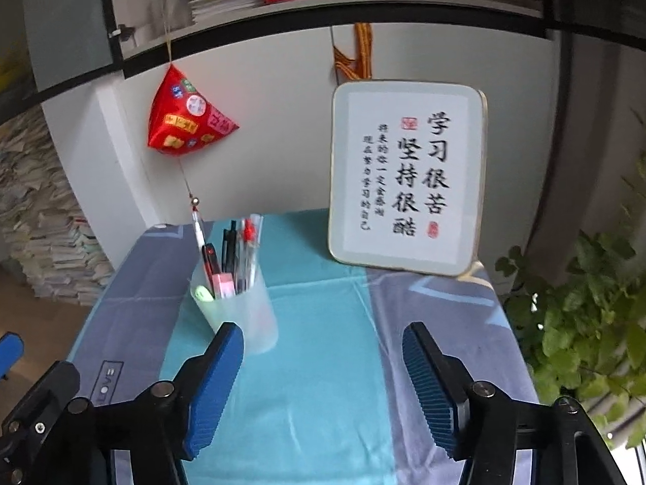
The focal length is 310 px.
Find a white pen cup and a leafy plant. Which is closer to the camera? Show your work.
White pen cup: at (249, 308), depth ≈ 28.1 cm
Leafy plant: at (584, 319), depth ≈ 38.3 cm
Comparison: 28.1 < 38.3
Closer to the camera: white pen cup
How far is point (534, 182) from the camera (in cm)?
69.5
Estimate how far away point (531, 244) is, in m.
0.846
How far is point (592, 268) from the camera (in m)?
0.352
